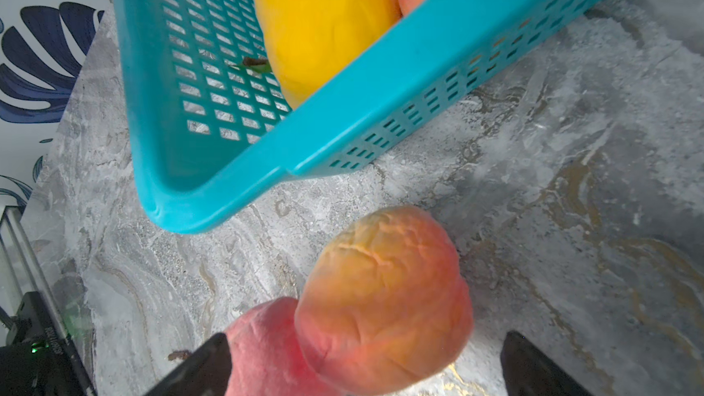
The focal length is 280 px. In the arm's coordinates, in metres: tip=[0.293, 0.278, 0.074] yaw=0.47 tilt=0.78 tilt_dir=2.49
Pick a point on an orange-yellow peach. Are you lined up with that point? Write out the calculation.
Orange-yellow peach: at (384, 315)
Where the gripper would land if it went straight down: (370, 349)
Error right in the image ≈ 0.005 m
Error up in the image ≈ 0.011 m
Image right, in the arm's axes = (cos(yaw), sin(yaw)) = (cos(0.47), sin(0.47)) = (0.892, 0.453)
Image up, in the arm's axes = (-sin(yaw), cos(yaw)) = (-0.453, 0.892)
Move = error right · image right + error up · image up = 0.005 · (0.892, 0.453) + 0.011 · (-0.453, 0.892) = (-0.001, 0.012) m
Target = tip + move = (0.293, 0.278) + (-0.001, 0.012) = (0.292, 0.290) m
Distance to move = √((-0.001)² + 0.012²) = 0.012 m
Lined up (within 0.02 m)? 0.012 < 0.02, so yes
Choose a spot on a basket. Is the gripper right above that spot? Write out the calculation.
Basket: at (220, 139)
Where the gripper would land if it went straight down: (370, 349)
Error right in the image ≈ -0.067 m
Error up in the image ≈ 0.076 m
Image right, in the arm's axes = (cos(yaw), sin(yaw)) = (cos(0.47), sin(0.47)) = (0.892, 0.453)
Image up, in the arm's axes = (-sin(yaw), cos(yaw)) = (-0.453, 0.892)
Move = error right · image right + error up · image up = -0.067 · (0.892, 0.453) + 0.076 · (-0.453, 0.892) = (-0.094, 0.037) m
Target = tip + move = (0.293, 0.278) + (-0.094, 0.037) = (0.199, 0.315) m
Distance to move = √((-0.094)² + 0.037²) = 0.101 m
Lined up (within 0.02 m)? 0.101 ≥ 0.02, so no
